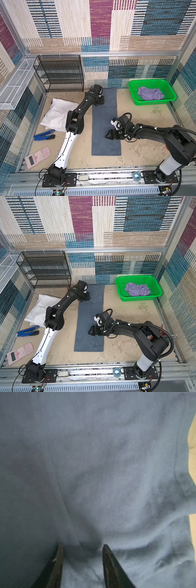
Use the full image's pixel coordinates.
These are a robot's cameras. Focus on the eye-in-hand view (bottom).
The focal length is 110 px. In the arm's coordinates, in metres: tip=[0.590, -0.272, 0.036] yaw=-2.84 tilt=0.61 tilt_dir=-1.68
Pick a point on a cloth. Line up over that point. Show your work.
Cloth: at (84, 459)
Going straight down, the gripper lands at: (79, 547)
Error right in the picture ≈ 0.002 m
Error up in the picture ≈ 0.073 m
Picture right, in the arm's axes = (cos(yaw), sin(yaw)) = (cos(-2.84), sin(-2.84)) = (-0.955, -0.297)
Picture up, in the arm's axes = (-sin(yaw), cos(yaw)) = (0.297, -0.955)
Move = error right × picture right + error up × picture up = 0.002 × (-0.955, -0.297) + 0.073 × (0.297, -0.955) = (0.020, -0.070) m
Goal = tip + move = (0.590, -0.272) + (0.020, -0.070) = (0.610, -0.342) m
Length of the move = √(0.020² + (-0.070)²) = 0.073 m
Lined up already (within 0.02 m)? 0.073 ≥ 0.02, so no
